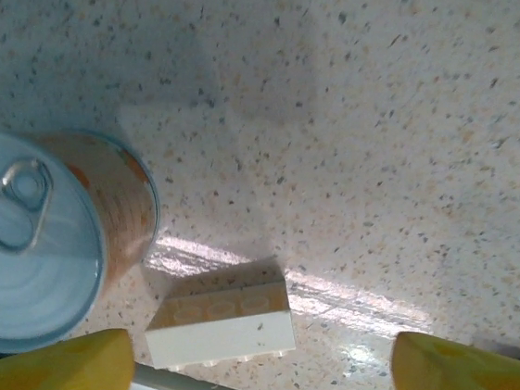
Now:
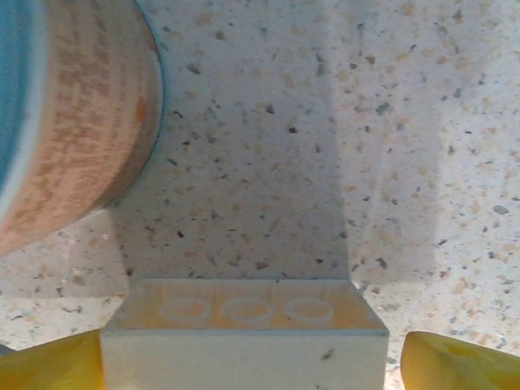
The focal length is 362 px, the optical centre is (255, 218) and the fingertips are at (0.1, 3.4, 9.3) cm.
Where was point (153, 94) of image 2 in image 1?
[148, 205]
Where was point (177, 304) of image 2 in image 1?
[183, 311]
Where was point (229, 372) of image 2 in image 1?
[212, 343]
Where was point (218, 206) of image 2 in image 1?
[198, 252]
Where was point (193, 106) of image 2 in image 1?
[173, 200]
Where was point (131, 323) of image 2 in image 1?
[159, 325]
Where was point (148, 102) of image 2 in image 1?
[147, 211]
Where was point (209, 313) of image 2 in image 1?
[200, 313]
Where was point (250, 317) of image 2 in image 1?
[222, 312]
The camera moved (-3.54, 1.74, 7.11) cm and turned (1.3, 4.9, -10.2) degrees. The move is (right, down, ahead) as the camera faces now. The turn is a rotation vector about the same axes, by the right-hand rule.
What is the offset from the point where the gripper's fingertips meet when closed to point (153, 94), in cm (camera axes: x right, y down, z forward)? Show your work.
In image 1: (148, 205)
Lens distortion: small
Corrected for the turn = (148, 205) rotated by (-1.3, -4.9, 10.2) degrees = (117, 191)
Shift in y = 191 − 94 = 97 px
Pixels from centre = 191 − 218 = -27 px
Depth = (focal length × move down − pixels from centre × move ahead) ÷ shift = (362 × 1.74 − (-27) × 7.11) ÷ 97 = (629.88 − (-191.97)) ÷ 97 = 821.85 ÷ 97 = 8.5 cm
Right of the camera = (x − centre x) × depth ÷ focal length = (153 − 255) × 8.5 ÷ 362 = -2.4 cm
Down from the camera = (y − centre y) × depth ÷ focal length = (94 − 218) × 8.5 ÷ 362 = -2.9 cm
From the fingertips = (right, down, depth) − fingertips = (-2.4, -2.9, 8.5) − (0.1, 3.4, 9.3) = (-2.5, -6.3, -0.8) cm
Between the fingers? no
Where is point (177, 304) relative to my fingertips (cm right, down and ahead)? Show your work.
In image 1: (183, 311)
Lens distortion: small
Corrected for the turn = (183, 311) rotated by (-1.3, -4.9, 10.2) degrees = (133, 305)
Shift in x = 133 − 177 = -44 px
Pixels from centre = 133 − 255 = -122 px
Depth = (focal length × move right − pixels from centre × move ahead) ÷ shift = (362 × (-3.54) − (-122) × 7.11) ÷ (-44) = (-1281.48 − (-867.42)) ÷ (-44) = -414.06 ÷ (-44) = 9.4 cm
Right of the camera = (x − centre x) × depth ÷ focal length = (177 − 255) × 9.4 ÷ 362 = -2.0 cm
Down from the camera = (y − centre y) × depth ÷ focal length = (304 − 218) × 9.4 ÷ 362 = 2.2 cm
From the fingertips = (right, down, depth) − fingertips = (-2.0, 2.2, 9.4) − (0.1, 3.4, 9.3) = (-2.1, -1.2, 0.1) cm
Between the fingers? maybe
